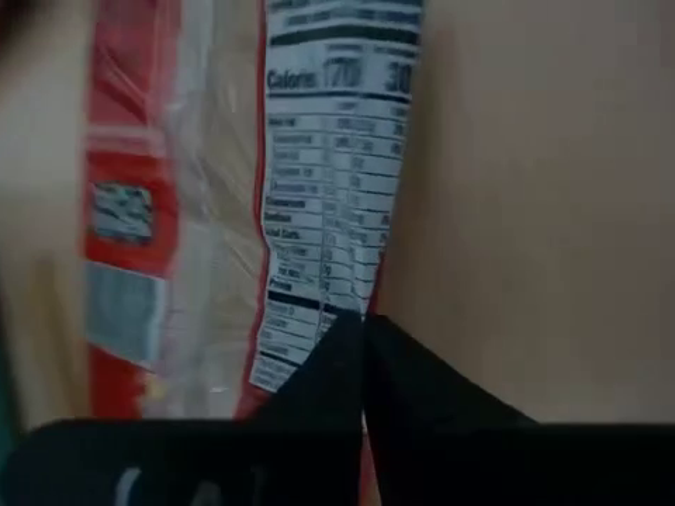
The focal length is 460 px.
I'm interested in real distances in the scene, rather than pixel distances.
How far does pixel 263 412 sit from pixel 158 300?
3.96 inches

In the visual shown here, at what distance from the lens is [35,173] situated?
171mm

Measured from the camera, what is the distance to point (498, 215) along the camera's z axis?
11.9cm

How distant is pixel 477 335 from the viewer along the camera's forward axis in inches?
4.81

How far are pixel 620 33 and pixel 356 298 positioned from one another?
8.9cm

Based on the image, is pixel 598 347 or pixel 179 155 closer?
pixel 598 347

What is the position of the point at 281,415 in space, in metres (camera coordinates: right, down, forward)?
(-0.007, 0.021, 0.060)

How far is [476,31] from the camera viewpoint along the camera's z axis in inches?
4.63

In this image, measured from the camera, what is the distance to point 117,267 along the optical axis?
15.3cm

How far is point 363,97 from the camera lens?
0.113 metres

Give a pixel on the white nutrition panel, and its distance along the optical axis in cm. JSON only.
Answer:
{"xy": [329, 183], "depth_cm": 11.9}

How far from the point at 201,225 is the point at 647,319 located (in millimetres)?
123

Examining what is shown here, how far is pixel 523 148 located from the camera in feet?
0.380

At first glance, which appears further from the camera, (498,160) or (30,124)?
(30,124)

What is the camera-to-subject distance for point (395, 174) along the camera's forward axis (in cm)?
11.3

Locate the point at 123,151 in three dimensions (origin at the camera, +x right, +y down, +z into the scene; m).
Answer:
(-0.070, -0.033, 0.145)

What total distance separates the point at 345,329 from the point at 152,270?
0.275ft
